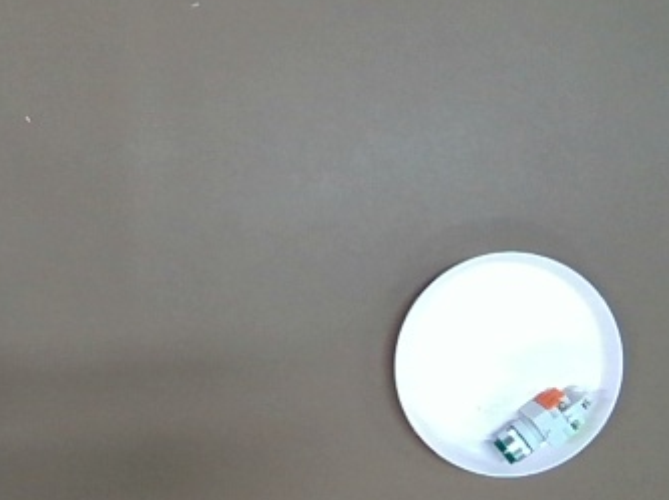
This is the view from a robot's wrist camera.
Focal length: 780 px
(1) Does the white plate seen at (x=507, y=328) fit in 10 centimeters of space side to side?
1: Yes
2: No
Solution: 2: No
